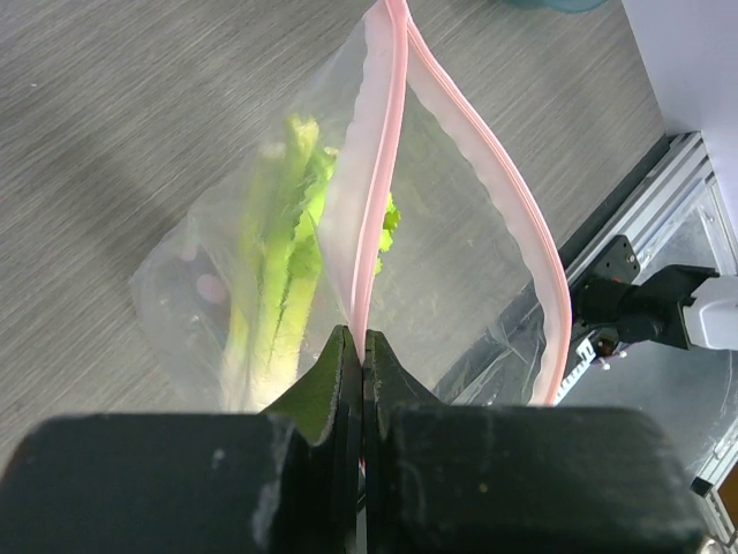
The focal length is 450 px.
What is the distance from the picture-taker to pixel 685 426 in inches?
29.31

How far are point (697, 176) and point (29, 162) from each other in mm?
811

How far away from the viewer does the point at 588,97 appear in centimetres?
55.2

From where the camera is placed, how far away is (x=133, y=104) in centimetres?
34.4

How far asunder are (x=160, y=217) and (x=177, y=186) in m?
0.028

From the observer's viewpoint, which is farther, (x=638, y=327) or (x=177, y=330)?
(x=638, y=327)

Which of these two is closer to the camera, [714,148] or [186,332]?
[186,332]

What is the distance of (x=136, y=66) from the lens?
0.342 metres

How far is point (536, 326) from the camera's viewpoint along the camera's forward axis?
0.567m

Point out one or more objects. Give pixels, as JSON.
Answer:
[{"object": "leek", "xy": [278, 290]}, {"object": "pale pink zipper strip", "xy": [386, 151]}]

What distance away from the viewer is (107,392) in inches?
14.33

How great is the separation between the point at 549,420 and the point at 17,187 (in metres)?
0.398

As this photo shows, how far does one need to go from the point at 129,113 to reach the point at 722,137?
753 mm

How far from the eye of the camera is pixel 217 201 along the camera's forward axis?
1.254 feet

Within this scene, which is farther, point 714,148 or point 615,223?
point 714,148

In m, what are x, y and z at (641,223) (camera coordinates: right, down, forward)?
(0.379, -0.078, 0.626)

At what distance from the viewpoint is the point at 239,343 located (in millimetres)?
404

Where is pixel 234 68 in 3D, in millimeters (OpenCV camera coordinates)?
(-112, -174, 372)
